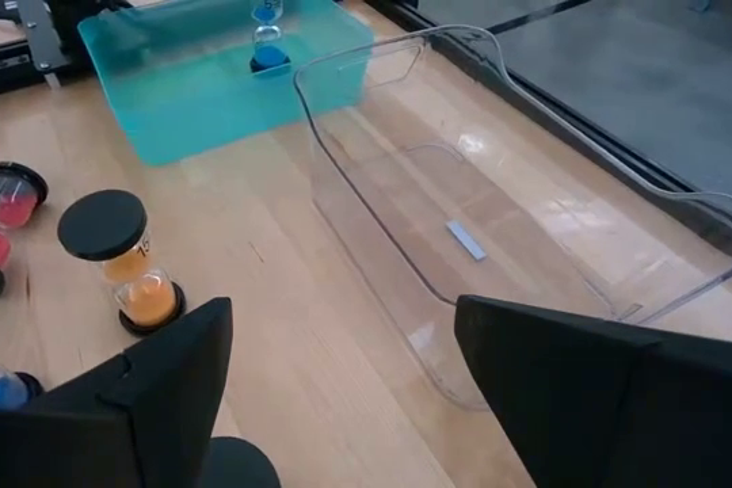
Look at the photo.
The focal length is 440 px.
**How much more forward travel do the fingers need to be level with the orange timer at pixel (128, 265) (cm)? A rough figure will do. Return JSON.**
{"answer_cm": 14}

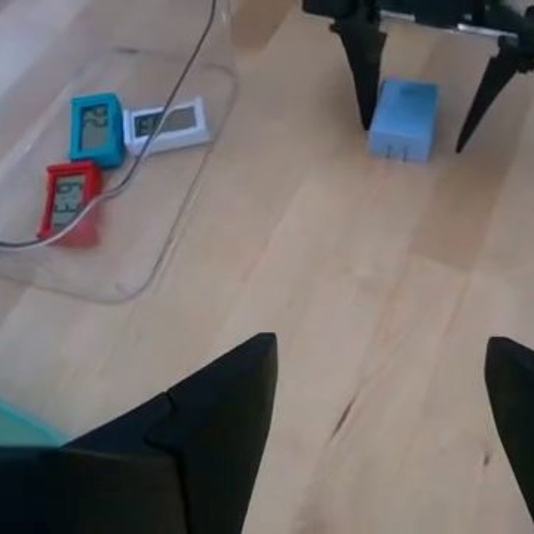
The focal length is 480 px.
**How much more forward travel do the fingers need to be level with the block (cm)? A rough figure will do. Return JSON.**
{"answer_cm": 28}

